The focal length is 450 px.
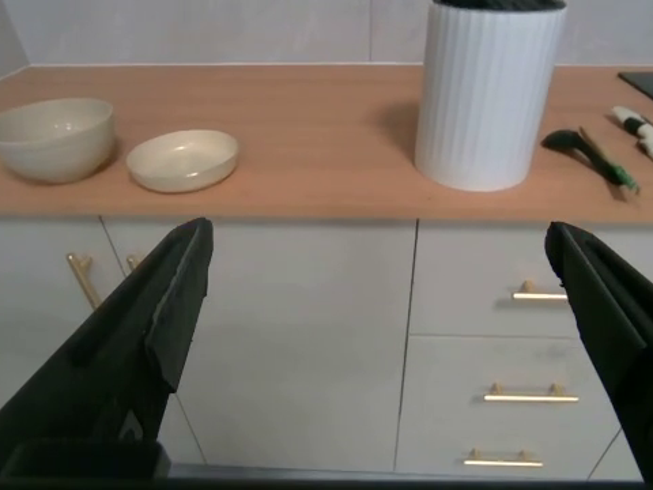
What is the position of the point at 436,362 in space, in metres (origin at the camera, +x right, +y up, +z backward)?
(0.170, -0.182, -0.677)

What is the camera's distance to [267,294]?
0.62m

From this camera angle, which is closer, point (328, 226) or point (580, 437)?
point (328, 226)

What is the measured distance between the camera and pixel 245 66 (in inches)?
37.95

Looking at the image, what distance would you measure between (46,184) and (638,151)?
771 mm

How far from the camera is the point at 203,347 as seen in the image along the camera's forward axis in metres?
0.71

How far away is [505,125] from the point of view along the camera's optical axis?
453 millimetres

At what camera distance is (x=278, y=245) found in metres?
0.56

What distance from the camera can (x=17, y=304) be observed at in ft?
2.22

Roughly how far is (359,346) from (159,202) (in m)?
0.35

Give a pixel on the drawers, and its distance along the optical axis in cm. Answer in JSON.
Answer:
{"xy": [543, 346], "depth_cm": 63.6}

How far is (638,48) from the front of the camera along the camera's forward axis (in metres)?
0.88

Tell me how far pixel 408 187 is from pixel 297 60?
0.58 metres

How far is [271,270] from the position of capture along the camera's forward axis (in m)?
0.58

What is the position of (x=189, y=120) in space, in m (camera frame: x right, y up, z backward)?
(-0.215, 0.197, -0.715)

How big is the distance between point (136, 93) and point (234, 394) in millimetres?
580
